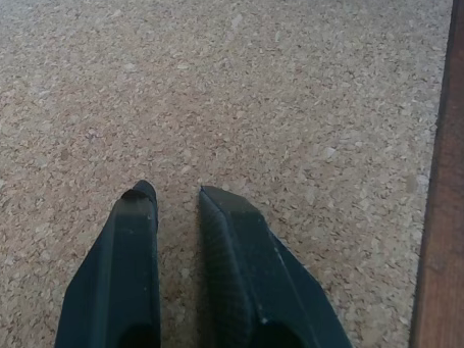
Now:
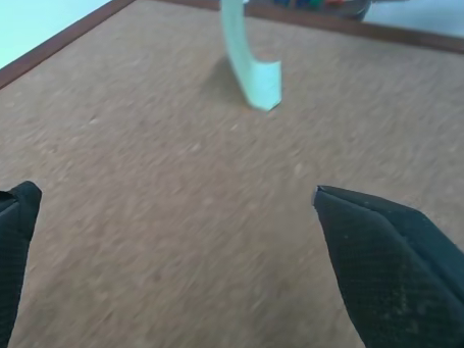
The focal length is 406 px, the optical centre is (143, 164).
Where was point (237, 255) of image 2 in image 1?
[163, 120]
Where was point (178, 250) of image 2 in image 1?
[92, 123]
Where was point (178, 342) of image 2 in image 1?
[90, 222]
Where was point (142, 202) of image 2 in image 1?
[49, 78]
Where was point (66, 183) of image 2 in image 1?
out of view
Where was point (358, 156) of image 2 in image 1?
[307, 2]
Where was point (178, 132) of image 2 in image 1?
[96, 0]
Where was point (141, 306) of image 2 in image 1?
[44, 189]
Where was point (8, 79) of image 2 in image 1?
out of view
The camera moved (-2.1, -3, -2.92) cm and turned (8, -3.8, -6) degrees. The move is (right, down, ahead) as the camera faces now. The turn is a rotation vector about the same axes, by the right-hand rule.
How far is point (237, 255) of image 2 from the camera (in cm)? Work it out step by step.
Match in image 1: (163, 120)
Lens distortion: small
Without the rotation = (163, 120) rotated by (-8, 3.8, 6) degrees = (191, 180)
Shift in y = 180 - 255 = -75 px
Pixels from centre = 180 - 164 = 16 px
Depth = (focal length × move down - pixels from centre × move ahead) / shift = (406 × (-3) - 16 × (-2.92)) / (-75) = (-1218 - (-46.72)) / (-75) = -1171.28 / (-75) = 15.6 cm
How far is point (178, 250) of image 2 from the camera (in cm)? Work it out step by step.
Match in image 1: (92, 123)
Lens distortion: small
Without the rotation = (92, 123) rotated by (-8, 3.8, 6) degrees = (121, 176)
Shift in y = 176 - 250 = -74 px
Pixels from centre = 176 - 164 = 12 px
Depth = (focal length × move down - pixels from centre × move ahead) / shift = (406 × (-3) - 12 × (-2.92)) / (-74) = (-1218 - (-35.04)) / (-74) = -1182.96 / (-74) = 16.0 cm
